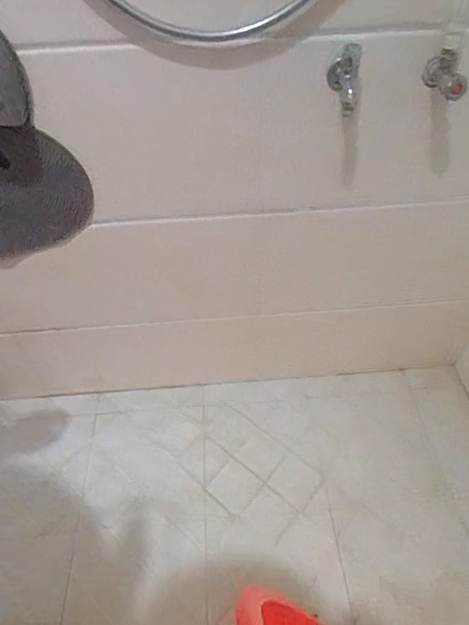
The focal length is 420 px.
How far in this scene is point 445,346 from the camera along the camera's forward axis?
3.730ft

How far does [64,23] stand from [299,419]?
987 mm

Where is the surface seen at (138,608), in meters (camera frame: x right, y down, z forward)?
(-0.204, 0.628, 0.919)

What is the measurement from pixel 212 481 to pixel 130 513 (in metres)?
0.208

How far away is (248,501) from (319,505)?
0.170 m

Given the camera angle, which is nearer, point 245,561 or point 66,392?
point 245,561

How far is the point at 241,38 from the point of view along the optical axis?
569 millimetres

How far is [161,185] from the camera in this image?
0.756 m

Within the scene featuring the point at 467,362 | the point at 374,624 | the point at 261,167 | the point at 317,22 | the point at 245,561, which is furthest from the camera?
the point at 467,362

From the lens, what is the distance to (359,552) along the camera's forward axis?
95.4cm

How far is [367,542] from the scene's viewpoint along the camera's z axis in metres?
0.966

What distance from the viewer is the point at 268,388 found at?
1.215 m

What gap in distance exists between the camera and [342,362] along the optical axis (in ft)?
3.885

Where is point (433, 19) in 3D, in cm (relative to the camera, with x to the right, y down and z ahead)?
(27.2, -40.2, 56.5)

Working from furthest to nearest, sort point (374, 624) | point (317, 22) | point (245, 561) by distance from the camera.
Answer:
1. point (245, 561)
2. point (374, 624)
3. point (317, 22)

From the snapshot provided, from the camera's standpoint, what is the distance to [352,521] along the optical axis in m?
0.993

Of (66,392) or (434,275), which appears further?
(66,392)

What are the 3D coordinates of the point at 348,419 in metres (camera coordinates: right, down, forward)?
(0.307, 0.289, 1.146)

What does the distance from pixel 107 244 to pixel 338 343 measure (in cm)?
63.1

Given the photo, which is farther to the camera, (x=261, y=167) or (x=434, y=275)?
(x=434, y=275)

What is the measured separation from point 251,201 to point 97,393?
0.741 m

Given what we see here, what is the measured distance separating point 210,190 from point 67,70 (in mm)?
289

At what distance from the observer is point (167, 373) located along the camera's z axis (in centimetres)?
116.3
